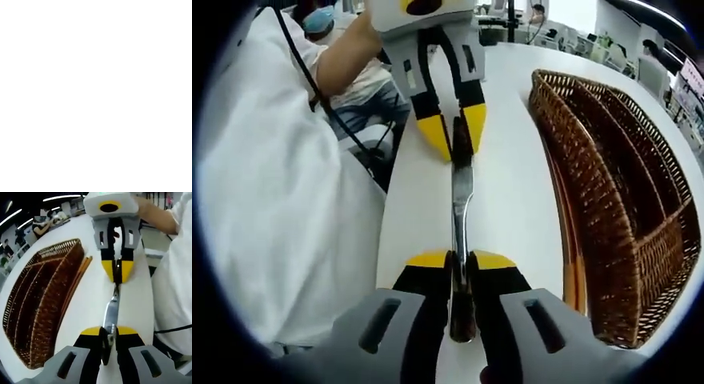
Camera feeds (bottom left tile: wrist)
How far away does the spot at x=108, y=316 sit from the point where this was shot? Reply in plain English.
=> 13.2 centimeters, roughly.
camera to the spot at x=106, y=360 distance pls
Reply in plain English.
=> 9.4 centimeters.
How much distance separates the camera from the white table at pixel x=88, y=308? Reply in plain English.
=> About 15.0 centimeters from the camera.
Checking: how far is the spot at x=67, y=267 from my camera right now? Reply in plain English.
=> I'd estimate 18.2 centimeters.
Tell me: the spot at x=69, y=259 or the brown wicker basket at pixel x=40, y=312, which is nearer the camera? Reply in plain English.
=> That's the brown wicker basket at pixel x=40, y=312.
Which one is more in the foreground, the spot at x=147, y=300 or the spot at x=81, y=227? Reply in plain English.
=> The spot at x=147, y=300, it seems.
